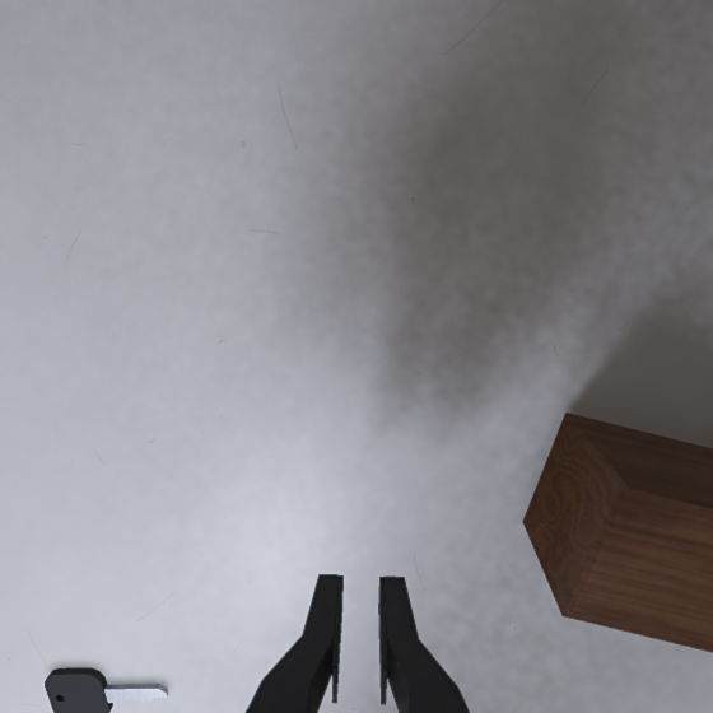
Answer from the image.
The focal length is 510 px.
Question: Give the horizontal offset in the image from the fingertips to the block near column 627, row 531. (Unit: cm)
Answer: Probably 6.8 cm right.

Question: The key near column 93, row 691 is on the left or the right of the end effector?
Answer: Left, judging by the image.

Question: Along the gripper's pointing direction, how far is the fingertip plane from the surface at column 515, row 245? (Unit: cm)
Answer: Around 4.3 cm forward.

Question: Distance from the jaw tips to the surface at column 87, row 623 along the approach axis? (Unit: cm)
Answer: Looks like 5.0 cm.

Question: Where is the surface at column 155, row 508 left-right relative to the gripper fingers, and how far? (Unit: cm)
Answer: It's 7.8 cm left.

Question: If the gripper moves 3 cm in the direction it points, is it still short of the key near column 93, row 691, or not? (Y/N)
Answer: Y.

